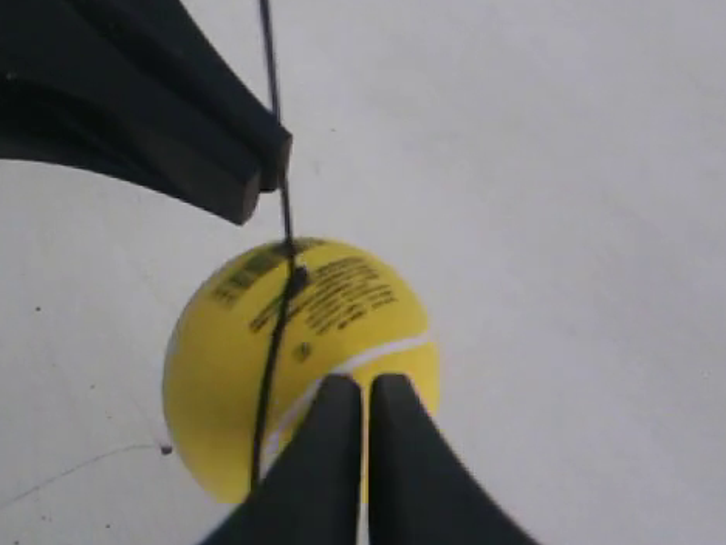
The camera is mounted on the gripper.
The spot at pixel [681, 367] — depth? 28.7cm.
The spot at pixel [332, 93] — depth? 38.1cm.
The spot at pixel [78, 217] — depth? 33.7cm.
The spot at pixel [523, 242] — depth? 32.3cm.
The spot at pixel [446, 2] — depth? 42.6cm.
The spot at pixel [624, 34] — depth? 40.6cm.
